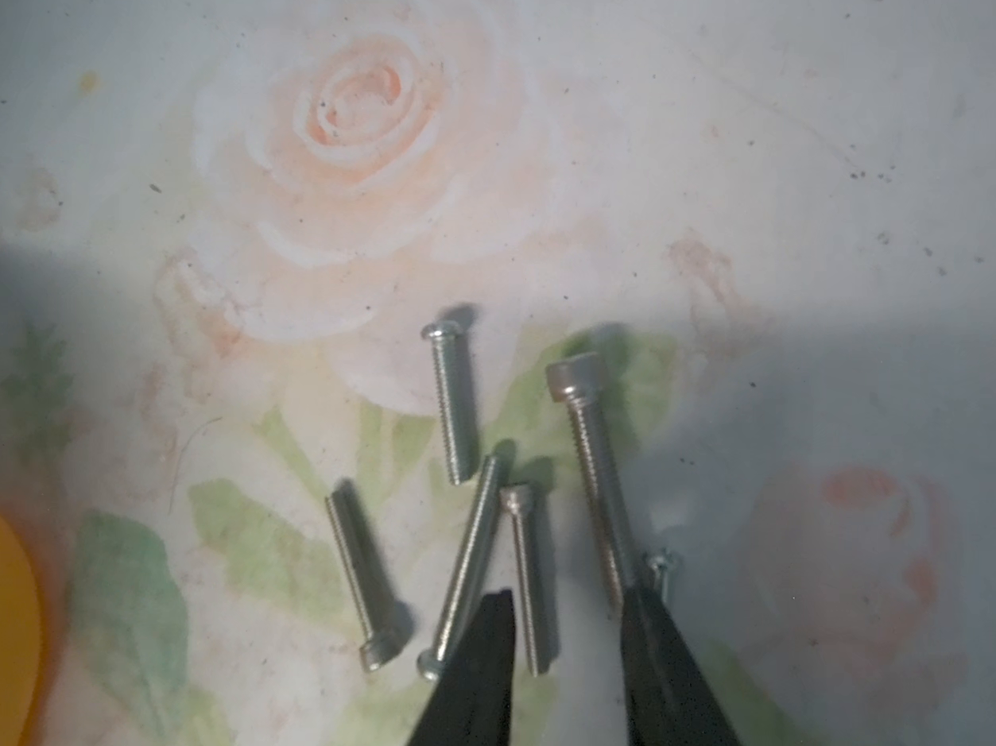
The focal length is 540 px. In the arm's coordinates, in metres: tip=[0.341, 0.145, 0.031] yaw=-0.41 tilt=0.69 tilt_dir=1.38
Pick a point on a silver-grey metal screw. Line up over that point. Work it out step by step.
Silver-grey metal screw: at (358, 556)
Where the gripper would land: (574, 584)
Offset right in the picture ≈ -0.048 m
Offset up in the picture ≈ 0.003 m
Picture right, in the arm's axes = (cos(yaw), sin(yaw)) = (cos(-0.41), sin(-0.41)) = (0.917, -0.399)
Picture up, in the arm's axes = (-sin(yaw), cos(yaw)) = (0.399, 0.917)
Move = offset right × picture right + offset up × picture up = -0.048 × (0.917, -0.399) + 0.003 × (0.399, 0.917) = (-0.043, 0.022) m
Target = tip + move = (0.341, 0.145) + (-0.043, 0.022) = (0.298, 0.167) m
Length of the move = √((-0.043)² + 0.022²) = 0.048 m
Lined up before moving (within 0.02 m)? 0.048 ≥ 0.02, so no
